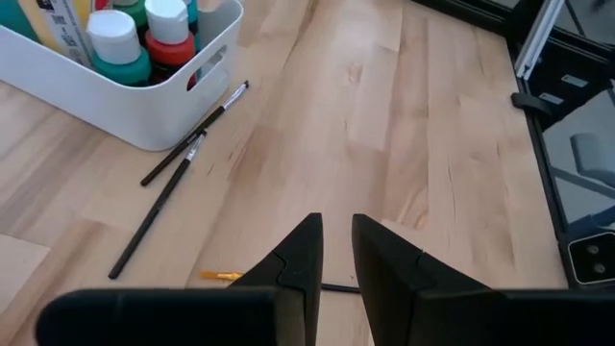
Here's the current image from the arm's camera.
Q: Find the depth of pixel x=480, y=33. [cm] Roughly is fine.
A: About 53cm.
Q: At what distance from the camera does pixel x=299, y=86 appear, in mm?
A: About 352mm.
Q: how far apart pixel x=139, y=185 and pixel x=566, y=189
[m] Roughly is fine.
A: About 0.47m.
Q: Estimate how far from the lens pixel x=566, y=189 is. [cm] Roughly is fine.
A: About 38cm.
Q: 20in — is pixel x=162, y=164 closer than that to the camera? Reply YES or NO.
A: YES.
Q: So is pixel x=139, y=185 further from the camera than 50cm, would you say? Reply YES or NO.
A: NO.
